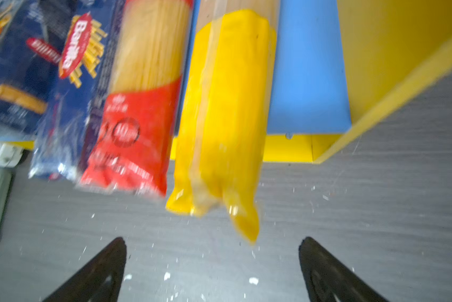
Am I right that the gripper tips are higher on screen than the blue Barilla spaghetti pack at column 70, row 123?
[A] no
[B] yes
[A]
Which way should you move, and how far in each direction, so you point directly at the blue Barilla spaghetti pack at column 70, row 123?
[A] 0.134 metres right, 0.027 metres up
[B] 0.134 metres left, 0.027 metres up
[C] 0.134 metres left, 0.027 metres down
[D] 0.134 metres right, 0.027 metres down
[B]
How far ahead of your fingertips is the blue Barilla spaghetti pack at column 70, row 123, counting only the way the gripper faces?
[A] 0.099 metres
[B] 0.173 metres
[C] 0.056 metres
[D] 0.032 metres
[A]
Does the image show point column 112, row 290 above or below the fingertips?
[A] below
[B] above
[A]
